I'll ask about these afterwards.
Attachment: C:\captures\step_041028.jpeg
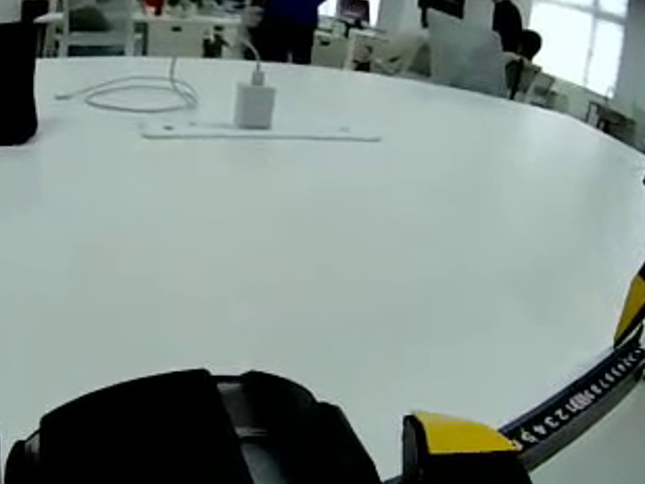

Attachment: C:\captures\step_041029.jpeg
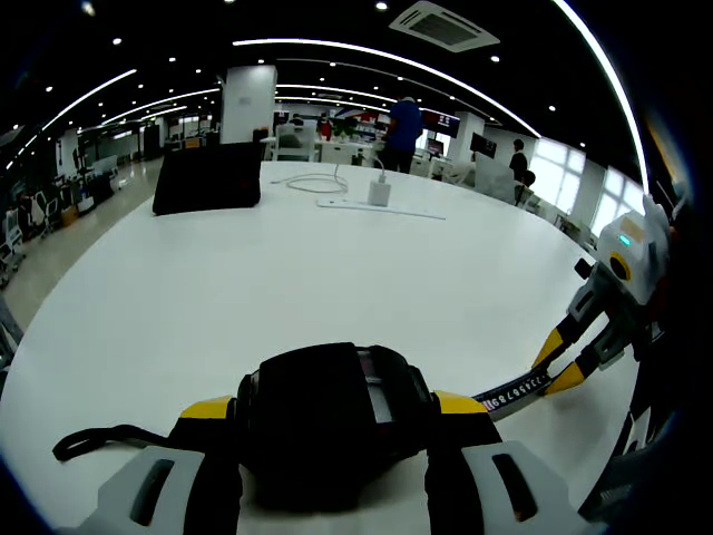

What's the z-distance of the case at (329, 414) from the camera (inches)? 2.4 inches
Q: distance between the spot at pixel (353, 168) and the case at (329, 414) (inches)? 36.6 inches
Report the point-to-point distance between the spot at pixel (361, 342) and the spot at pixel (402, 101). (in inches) 126.7 inches
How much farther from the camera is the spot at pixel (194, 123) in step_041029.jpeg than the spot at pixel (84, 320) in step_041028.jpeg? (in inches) 145.9 inches
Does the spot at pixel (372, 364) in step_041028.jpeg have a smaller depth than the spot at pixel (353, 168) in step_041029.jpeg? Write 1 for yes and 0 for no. 1
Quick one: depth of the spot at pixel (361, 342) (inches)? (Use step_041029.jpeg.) 7.4 inches
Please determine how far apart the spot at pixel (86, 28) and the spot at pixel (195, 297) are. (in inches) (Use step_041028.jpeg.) 116.0 inches
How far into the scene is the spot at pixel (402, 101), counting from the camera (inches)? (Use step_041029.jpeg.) 90.2 inches
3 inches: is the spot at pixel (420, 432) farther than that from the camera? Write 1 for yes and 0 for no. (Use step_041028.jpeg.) 1
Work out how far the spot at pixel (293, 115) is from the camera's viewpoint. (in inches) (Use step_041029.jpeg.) 180.6 inches
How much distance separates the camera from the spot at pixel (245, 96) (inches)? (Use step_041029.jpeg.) 139.1 inches
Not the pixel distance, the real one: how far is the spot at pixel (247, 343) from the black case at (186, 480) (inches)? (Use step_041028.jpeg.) 5.9 inches
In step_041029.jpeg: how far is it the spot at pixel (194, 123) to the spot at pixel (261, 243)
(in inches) 246.0 inches
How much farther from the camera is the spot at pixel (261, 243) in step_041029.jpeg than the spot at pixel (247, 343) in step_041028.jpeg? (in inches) 3.6 inches
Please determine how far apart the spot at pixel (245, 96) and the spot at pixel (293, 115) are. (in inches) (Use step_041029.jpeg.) 53.7 inches
